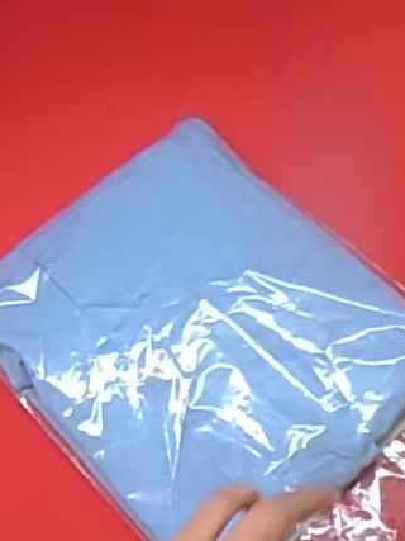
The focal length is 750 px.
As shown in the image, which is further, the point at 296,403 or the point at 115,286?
the point at 115,286

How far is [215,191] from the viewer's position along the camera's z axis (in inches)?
18.90

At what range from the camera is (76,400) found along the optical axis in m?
0.431

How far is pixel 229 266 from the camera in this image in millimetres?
453

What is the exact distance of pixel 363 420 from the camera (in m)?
0.408

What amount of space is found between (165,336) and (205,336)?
2.3cm

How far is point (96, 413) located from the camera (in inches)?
16.87

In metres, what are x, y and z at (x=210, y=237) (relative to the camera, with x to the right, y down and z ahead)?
(0.005, -0.020, 0.464)

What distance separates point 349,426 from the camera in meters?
0.410

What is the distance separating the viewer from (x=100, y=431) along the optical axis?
42.7 centimetres

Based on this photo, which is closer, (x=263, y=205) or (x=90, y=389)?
(x=90, y=389)

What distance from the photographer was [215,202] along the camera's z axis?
47.6 centimetres

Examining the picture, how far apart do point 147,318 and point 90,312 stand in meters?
0.034

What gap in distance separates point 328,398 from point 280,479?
0.177 ft

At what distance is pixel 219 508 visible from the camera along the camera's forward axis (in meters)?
0.335

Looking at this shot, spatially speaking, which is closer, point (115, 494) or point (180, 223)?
point (115, 494)

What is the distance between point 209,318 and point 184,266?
0.124 ft

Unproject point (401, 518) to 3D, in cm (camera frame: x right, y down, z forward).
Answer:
(11.0, 13.7, 40.0)

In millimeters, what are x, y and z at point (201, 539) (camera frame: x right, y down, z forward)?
(-1, 119, 327)

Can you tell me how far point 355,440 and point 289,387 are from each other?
1.85 inches

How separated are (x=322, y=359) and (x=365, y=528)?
0.319 ft
